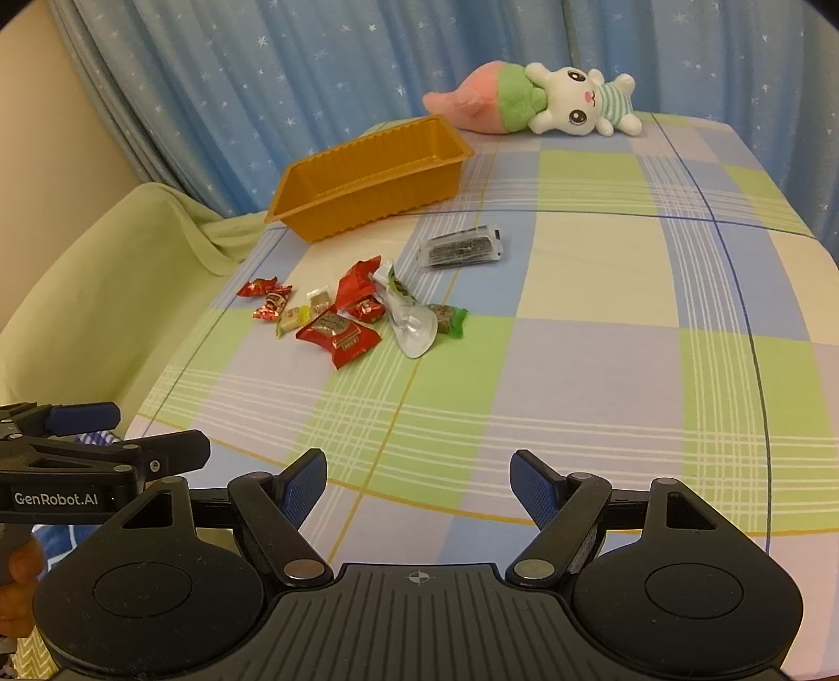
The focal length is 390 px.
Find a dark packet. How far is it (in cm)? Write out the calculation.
Pixel: (462, 249)
Edge pixels: (417, 254), (502, 242)
Size in the image = √((502 − 417)² + (254 − 242)²) = 86 px
Actual size ≈ 8.9 cm
Distance from the camera = focal length × actual size / size in the image = 390 × 8.9 / 86 = 40.4 cm
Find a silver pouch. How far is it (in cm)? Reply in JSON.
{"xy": [412, 320], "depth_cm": 34.4}
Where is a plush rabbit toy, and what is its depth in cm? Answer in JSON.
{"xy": [546, 102], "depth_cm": 50.9}
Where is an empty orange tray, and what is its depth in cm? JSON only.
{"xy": [367, 202], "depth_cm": 46.2}
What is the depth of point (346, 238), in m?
0.498
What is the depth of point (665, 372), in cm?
26.2
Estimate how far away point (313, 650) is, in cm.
3.9
